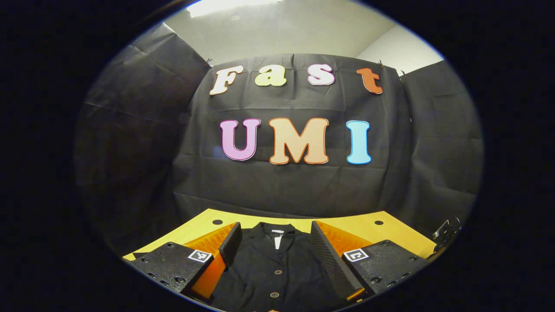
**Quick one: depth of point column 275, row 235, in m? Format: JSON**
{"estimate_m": 0.459}

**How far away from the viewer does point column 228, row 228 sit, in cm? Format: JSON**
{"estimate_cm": 12.1}

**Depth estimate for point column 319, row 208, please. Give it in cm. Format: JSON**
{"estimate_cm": 74.4}

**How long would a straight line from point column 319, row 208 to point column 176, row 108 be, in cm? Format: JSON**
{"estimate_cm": 121.1}

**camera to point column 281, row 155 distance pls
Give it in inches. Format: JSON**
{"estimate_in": 30.1}

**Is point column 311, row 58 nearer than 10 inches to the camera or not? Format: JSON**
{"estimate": false}

